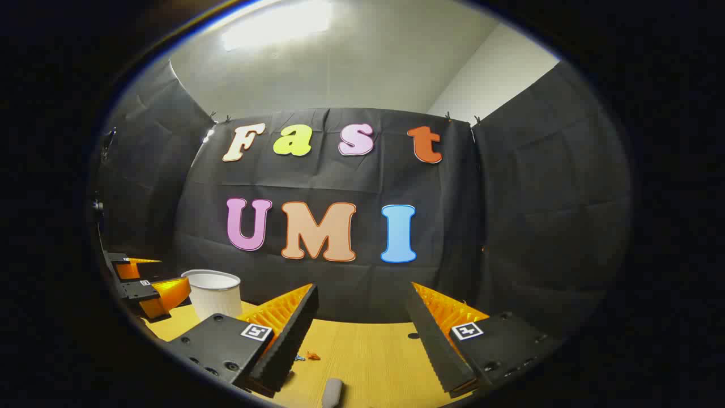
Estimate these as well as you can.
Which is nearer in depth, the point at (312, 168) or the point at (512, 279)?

The point at (512, 279).

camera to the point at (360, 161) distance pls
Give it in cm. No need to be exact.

Roughly 80 centimetres.

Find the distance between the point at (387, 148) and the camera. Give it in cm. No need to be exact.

Roughly 81 centimetres.

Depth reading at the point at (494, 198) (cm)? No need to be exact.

Roughly 70 centimetres.

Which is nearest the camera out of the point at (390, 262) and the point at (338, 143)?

The point at (390, 262).

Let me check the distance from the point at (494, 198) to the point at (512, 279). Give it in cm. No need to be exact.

Roughly 43 centimetres.

